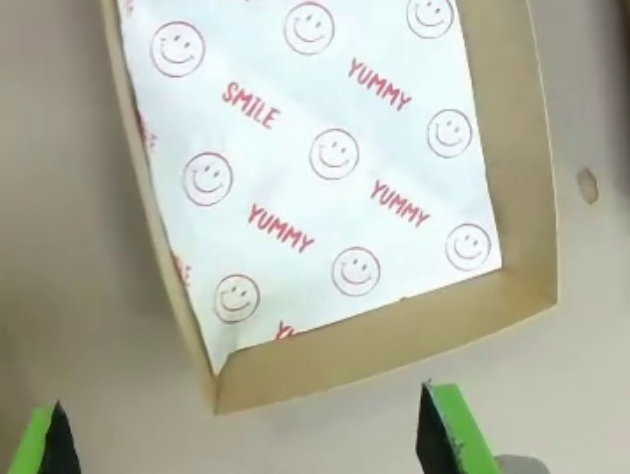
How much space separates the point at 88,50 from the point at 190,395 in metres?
0.13

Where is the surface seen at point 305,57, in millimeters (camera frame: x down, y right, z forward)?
(-60, -3, 208)

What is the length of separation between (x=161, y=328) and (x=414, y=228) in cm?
9.9

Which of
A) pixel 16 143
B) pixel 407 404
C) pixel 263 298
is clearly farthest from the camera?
pixel 407 404

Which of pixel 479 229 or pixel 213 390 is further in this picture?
pixel 479 229

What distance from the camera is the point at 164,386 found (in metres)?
0.23

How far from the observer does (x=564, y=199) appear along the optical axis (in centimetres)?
25.1

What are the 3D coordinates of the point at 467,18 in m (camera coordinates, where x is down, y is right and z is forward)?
(-0.078, 0.056, 0.218)

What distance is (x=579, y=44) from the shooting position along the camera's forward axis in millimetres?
236

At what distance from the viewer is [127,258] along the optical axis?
211 millimetres

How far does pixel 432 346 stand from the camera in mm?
219

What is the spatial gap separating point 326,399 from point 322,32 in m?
0.14

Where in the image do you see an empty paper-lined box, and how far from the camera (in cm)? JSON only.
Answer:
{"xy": [324, 141], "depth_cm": 21.7}

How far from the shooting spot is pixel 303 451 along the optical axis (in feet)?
0.81

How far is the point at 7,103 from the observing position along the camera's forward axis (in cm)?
18.9

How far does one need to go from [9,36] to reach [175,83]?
5.8cm

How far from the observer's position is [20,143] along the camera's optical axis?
0.19m

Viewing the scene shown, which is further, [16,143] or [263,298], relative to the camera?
[263,298]
